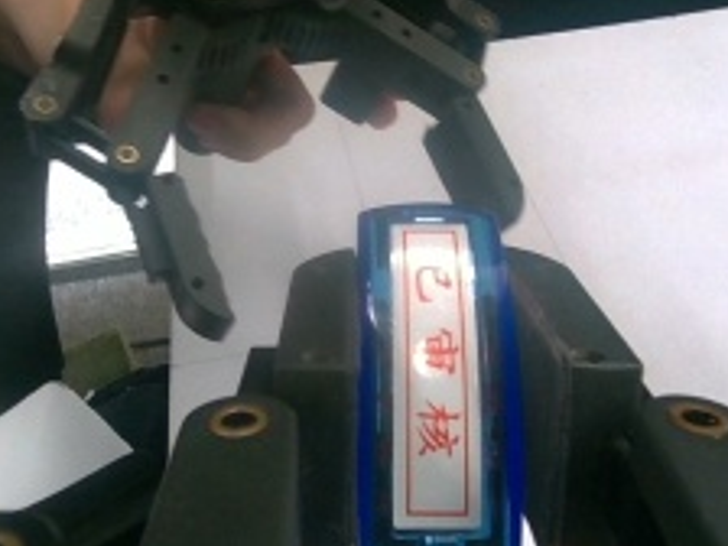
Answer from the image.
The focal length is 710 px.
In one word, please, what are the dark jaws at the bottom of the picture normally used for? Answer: Gripping
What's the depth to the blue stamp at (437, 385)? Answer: approximately 8.4 cm
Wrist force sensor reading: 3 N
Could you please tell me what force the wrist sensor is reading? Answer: It reads 3 N.
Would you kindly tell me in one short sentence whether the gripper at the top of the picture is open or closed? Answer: The gripper at the top is open.
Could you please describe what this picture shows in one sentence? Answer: A dark gripper holds a blue object with a white label bearing red Chinese characters, while a second gripper and a person's hand appear behind it above a pale surface.
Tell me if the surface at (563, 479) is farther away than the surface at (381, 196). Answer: no
